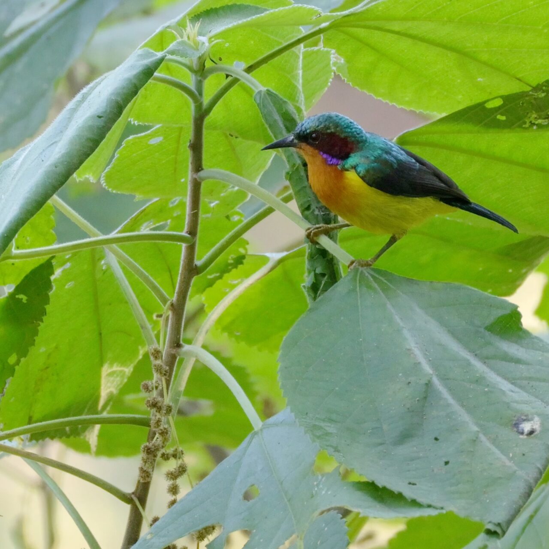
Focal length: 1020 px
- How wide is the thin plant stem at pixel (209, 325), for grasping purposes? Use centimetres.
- 0.4 cm
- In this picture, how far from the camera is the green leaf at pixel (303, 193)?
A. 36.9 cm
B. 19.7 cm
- A
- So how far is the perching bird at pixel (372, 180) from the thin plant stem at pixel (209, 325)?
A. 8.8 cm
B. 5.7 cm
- A
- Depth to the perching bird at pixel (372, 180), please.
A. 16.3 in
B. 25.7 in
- A
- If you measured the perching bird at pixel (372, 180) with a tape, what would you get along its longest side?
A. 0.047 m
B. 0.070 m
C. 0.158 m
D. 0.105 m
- D
